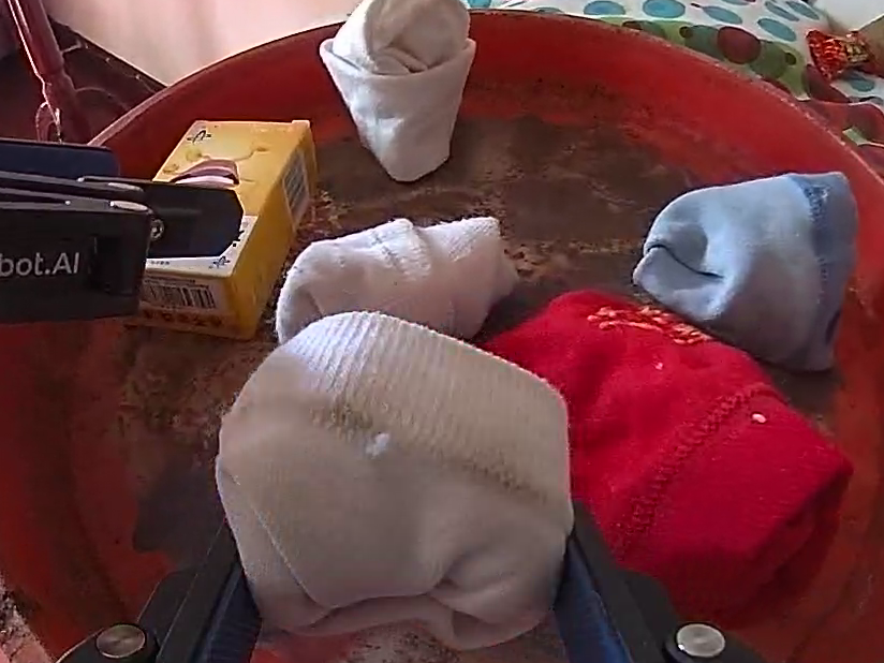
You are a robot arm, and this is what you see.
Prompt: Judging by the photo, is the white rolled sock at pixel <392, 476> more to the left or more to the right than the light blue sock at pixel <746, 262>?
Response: left

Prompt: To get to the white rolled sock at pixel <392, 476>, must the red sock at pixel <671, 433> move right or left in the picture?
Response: left

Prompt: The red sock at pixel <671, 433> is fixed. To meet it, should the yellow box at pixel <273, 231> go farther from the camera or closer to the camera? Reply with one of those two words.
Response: closer

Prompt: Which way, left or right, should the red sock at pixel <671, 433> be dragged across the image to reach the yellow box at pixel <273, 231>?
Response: left

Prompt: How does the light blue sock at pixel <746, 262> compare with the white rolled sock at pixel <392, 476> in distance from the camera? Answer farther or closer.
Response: farther

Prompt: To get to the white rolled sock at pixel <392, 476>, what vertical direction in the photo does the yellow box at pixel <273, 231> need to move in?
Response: down

